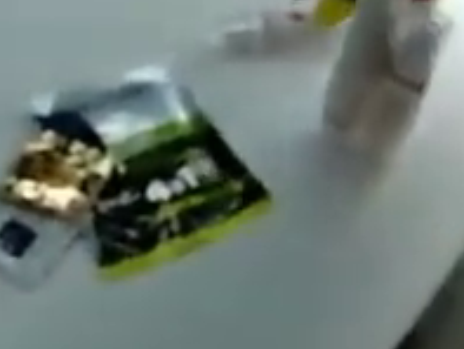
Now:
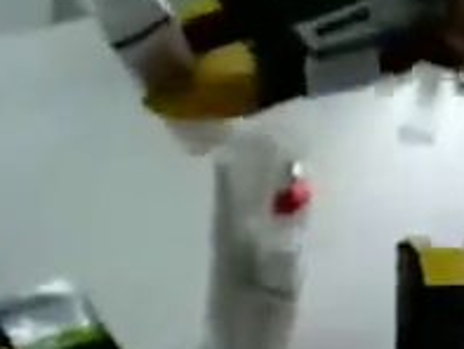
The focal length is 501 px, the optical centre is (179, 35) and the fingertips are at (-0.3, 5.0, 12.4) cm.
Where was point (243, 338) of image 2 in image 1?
[364, 132]
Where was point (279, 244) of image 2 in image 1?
[415, 31]
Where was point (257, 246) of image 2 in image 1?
[394, 33]
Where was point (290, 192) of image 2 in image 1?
out of view
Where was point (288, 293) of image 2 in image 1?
[420, 86]
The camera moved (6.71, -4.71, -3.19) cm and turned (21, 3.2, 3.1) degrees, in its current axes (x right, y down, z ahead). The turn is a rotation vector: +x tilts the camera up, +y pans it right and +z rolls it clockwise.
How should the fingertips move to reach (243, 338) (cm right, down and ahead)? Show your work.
Same point in image 1: (364, 132)
Lens distortion: noticeable, but triangulation still works here
Corrected for the turn = (364, 132) rotated by (-21, -3.2, -3.1) degrees = (369, 331)
Parallax in x = 369 - 243 = 126 px
Pixels from centre = 369 - 179 = 190 px
Depth = (focal length * move right - pixels from centre * move ahead) / parallax = (501 * 6.71 - 190 * (-3.19)) / 126 = (3361.71 - (-606.1)) / 126 = 3967.81 / 126 = 31.5 cm
Right of the camera: about 4.7 cm
Down from the camera: about 22.1 cm
From the fingertips = (right, down, depth) - fingertips = (4.7, 22.1, 31.5) - (-0.3, 5.0, 12.4) = (5.0, 17.1, 19.1) cm
Would closing now pinch that exact spot? no
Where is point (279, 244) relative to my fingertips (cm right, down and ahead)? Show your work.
Same point in image 1: (415, 31)
Lens distortion: too large to triangulate
Estimated depth: about 30.3 cm
Right of the camera: about 6.5 cm
Down from the camera: about 13.6 cm
From the fingertips = (right, down, depth) - fingertips = (6.5, 13.6, 30.3) - (-0.3, 5.0, 12.4) = (6.8, 8.6, 17.9) cm
Would closing now pinch that exact spot? no
